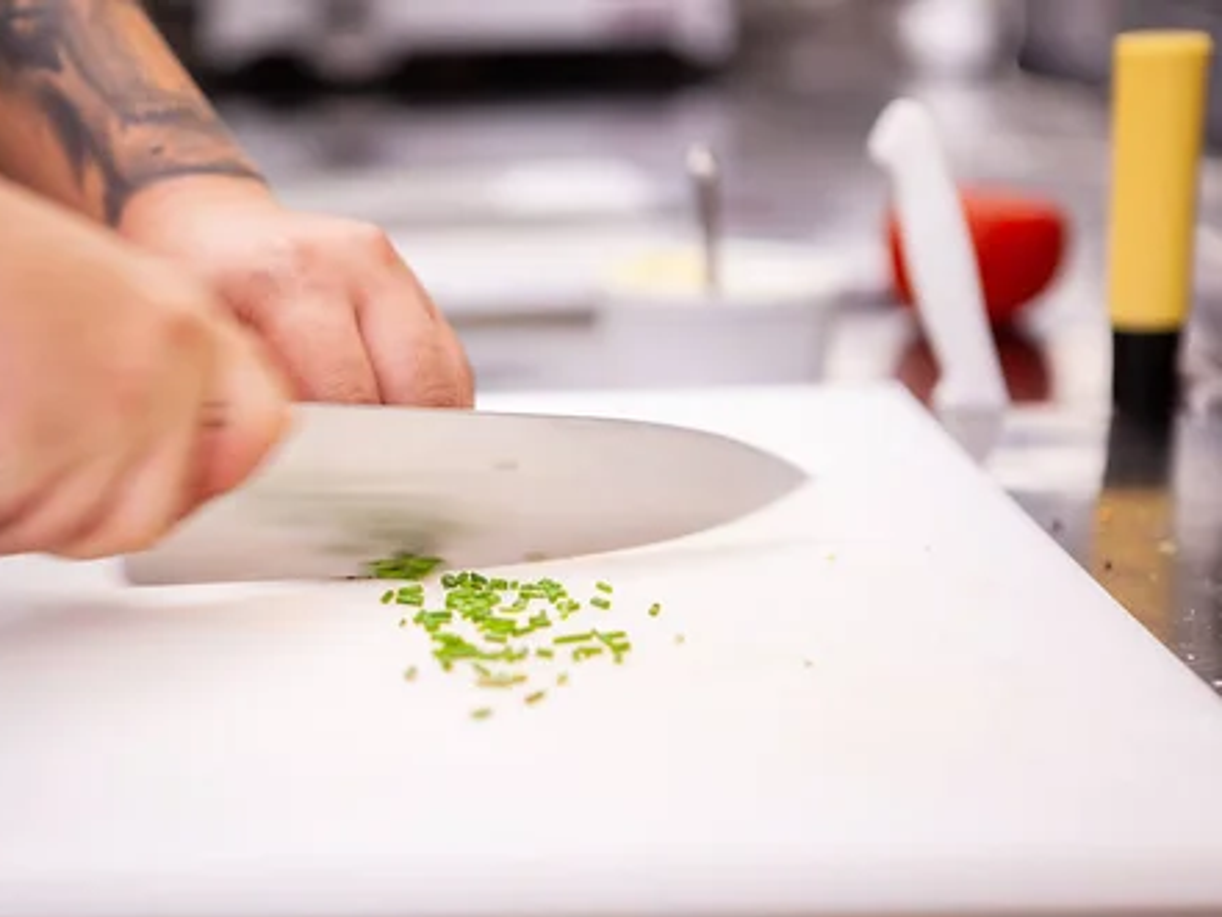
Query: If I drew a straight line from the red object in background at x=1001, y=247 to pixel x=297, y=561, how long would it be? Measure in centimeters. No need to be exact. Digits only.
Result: 48
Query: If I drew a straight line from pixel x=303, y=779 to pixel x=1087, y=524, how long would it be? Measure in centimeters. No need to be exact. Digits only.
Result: 36
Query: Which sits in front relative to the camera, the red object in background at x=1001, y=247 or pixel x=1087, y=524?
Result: pixel x=1087, y=524
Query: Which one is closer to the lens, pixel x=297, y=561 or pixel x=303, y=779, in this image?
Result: pixel x=303, y=779
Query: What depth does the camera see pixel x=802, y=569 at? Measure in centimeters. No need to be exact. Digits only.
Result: 102
